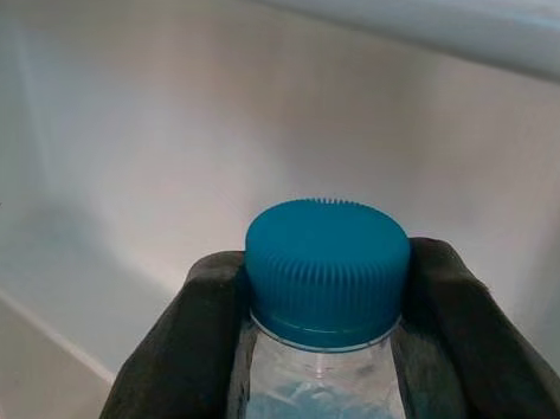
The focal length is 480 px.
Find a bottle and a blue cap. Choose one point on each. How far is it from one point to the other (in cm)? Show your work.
Bottle: pixel (335, 310), depth ≈ 7.6 cm
Blue cap: pixel (324, 259), depth ≈ 7.7 cm
Difference in the image plane ≈ 0.8 cm
Depth difference = 7.7 − 7.6 = 0.1 cm
Distance = √(difference in the image plane² + depth difference²) = √(0.8² + 0.1²) = 0.8 cm
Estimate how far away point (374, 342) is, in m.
0.08
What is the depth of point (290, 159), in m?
0.18
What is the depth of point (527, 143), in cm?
12.5
